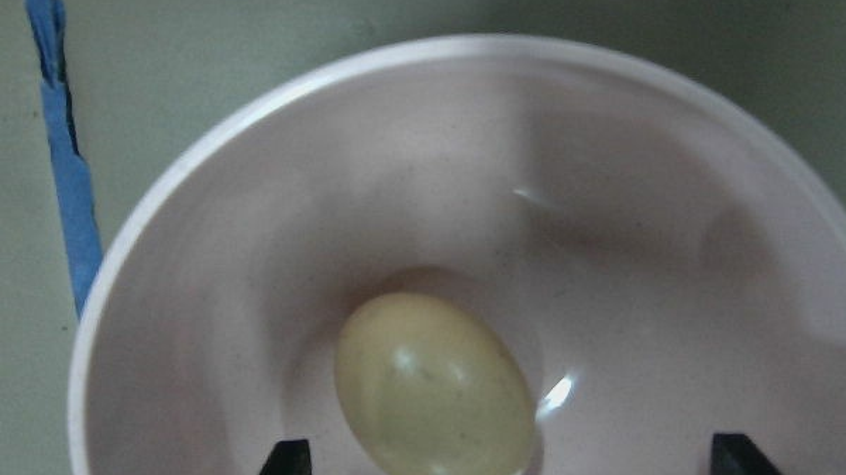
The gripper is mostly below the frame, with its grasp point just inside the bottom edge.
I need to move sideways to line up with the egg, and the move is 1.8 cm to the left.
